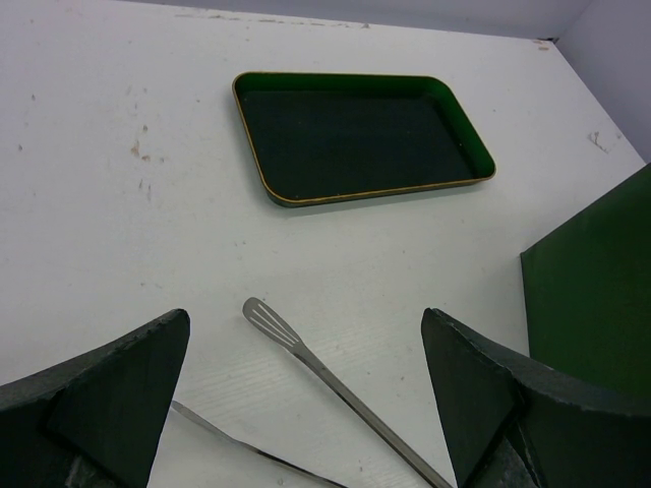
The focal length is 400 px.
**What distance separates the spot at pixel column 106, row 413 from the camera?
A: 22mm
B: 89mm
C: 45mm
D: 179mm**
B

**What distance separates the spot at pixel column 444, row 107 from the camera?
A: 828mm
B: 1782mm
C: 1215mm
D: 565mm**
D

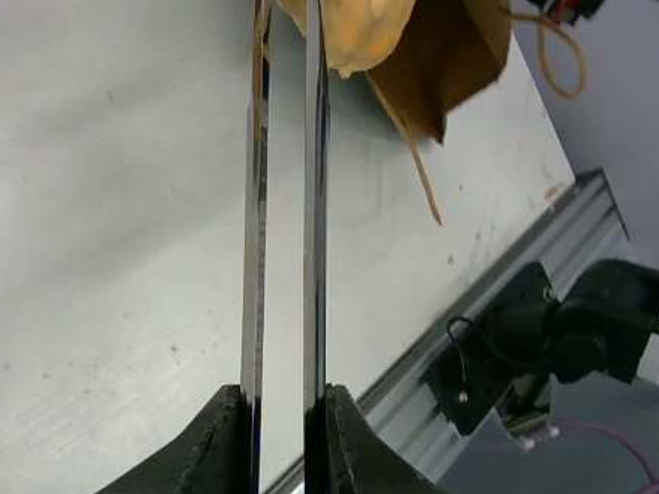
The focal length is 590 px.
**What distance separates the spot at pixel column 56, row 128 from the camera?
A: 164mm
B: 344mm
C: 37mm
D: 78mm**
B

**What distance separates the spot at pixel column 21, row 126 from the camera?
A: 159mm
B: 1443mm
C: 692mm
D: 332mm**
D

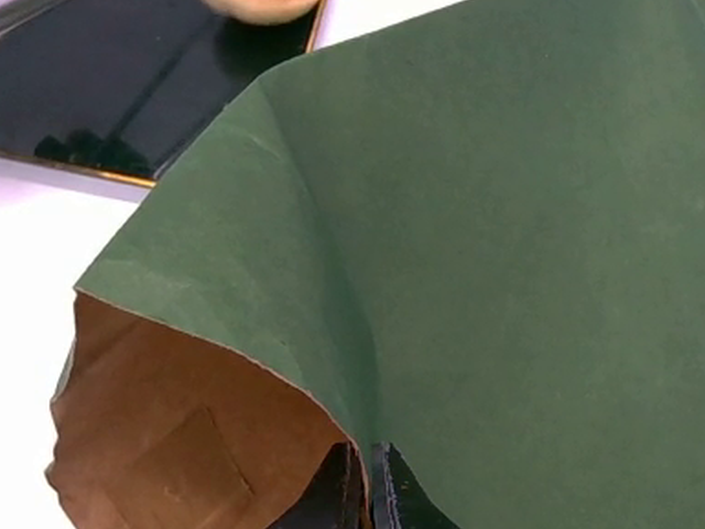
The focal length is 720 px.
**What distance separates the spot at pixel column 398, row 83 from the camera?
A: 82mm
B: 24mm
C: 151mm
D: 45mm**
C

**What distance separates the spot at pixel column 19, row 143 from the camera?
A: 410mm
B: 648mm
C: 259mm**
A

